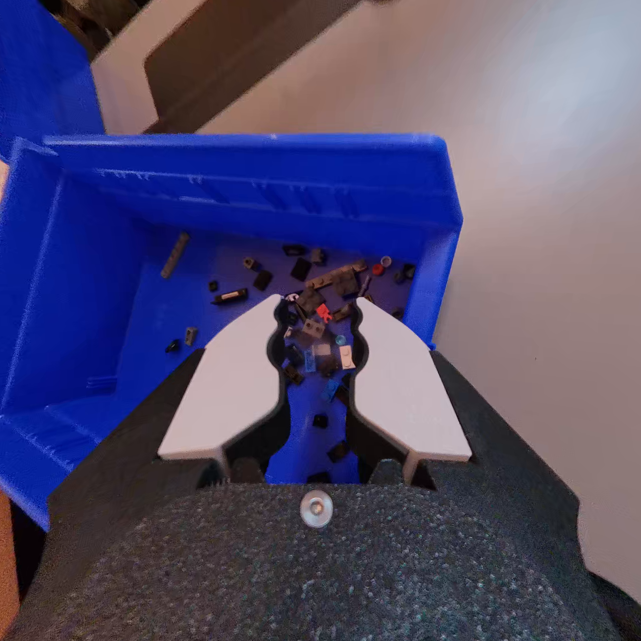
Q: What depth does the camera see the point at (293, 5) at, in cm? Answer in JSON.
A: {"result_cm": 24.6}
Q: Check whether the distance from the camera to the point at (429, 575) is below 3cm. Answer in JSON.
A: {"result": false}
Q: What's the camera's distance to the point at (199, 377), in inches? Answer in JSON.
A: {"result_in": 3.2}
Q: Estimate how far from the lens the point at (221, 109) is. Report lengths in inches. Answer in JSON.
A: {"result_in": 10.4}
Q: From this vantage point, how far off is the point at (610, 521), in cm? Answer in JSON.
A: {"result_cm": 14.3}
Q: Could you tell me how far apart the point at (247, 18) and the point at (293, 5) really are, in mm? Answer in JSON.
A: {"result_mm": 50}
